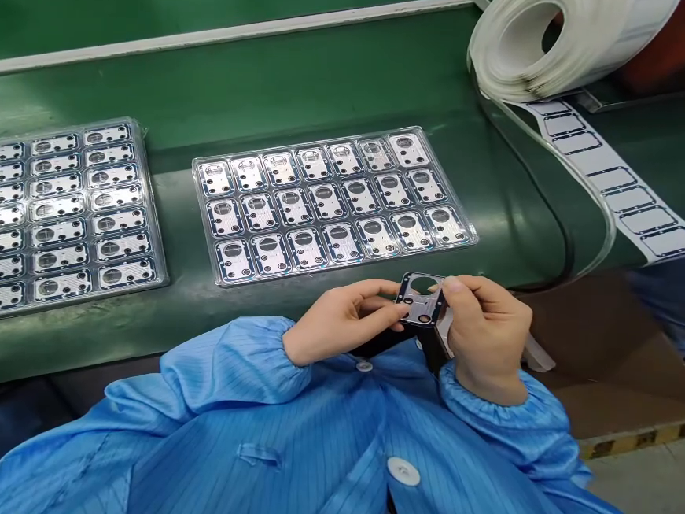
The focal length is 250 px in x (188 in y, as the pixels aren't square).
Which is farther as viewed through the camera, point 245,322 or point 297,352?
point 245,322

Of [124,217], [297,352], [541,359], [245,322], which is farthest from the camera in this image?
[541,359]

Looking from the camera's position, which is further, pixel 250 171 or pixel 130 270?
pixel 250 171

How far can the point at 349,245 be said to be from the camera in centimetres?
31.2

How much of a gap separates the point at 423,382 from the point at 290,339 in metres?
0.263

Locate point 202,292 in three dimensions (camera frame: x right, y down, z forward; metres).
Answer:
(-0.167, 0.056, 0.274)

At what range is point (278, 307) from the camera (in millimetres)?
286

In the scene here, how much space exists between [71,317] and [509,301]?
0.448 metres

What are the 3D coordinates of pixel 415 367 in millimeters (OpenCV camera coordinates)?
(103, 215, 400)

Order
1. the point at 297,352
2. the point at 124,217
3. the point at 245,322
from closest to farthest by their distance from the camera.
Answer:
the point at 297,352
the point at 245,322
the point at 124,217

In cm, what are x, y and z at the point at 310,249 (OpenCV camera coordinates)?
(-4.1, -1.2, 30.2)

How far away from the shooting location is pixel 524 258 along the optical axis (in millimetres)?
366

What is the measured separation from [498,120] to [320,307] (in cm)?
43.0

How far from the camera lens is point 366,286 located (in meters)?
0.237

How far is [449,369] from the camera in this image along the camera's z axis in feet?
1.006

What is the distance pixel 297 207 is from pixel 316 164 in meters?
0.085

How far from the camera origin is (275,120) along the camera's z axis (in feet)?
1.213

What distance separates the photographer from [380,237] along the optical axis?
0.322 meters

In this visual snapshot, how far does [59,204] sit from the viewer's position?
9.87 inches

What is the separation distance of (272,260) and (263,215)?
0.258ft

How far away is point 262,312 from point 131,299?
0.157 m

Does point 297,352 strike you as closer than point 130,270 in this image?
Yes

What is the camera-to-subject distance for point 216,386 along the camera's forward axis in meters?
0.191
